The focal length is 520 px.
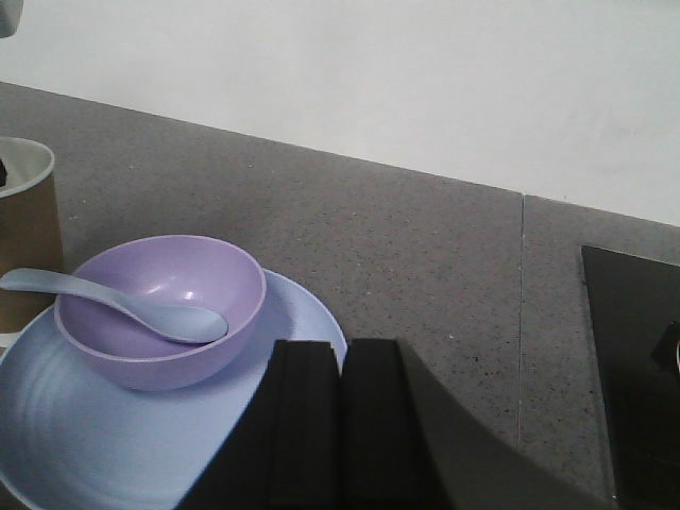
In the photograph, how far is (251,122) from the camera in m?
0.724

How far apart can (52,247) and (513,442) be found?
1.113ft

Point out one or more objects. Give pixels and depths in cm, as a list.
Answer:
- grey counter (425,244): 54.0 cm
- black cooktop (636,361): 42.0 cm
- bowl (180,355): 30.8 cm

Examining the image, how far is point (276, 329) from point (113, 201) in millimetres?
272

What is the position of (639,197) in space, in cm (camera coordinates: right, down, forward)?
(34.8, -4.8, 61.8)

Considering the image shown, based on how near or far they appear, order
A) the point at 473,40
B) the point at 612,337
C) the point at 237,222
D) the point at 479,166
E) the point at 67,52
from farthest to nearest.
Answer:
the point at 67,52 → the point at 479,166 → the point at 473,40 → the point at 237,222 → the point at 612,337

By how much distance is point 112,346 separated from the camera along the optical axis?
1.193 feet

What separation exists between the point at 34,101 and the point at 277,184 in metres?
0.408

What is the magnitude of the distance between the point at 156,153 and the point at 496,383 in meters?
0.487

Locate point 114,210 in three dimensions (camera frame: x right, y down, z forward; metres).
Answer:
(-0.231, -0.028, 0.545)

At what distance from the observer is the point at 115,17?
2.311 ft

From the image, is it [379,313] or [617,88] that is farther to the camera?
[617,88]

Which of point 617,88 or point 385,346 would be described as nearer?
point 385,346

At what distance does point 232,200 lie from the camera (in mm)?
583

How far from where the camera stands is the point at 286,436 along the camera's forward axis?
0.261 feet

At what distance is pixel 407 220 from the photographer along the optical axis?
0.576 m

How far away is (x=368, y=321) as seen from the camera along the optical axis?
436 millimetres

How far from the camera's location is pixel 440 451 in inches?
2.88
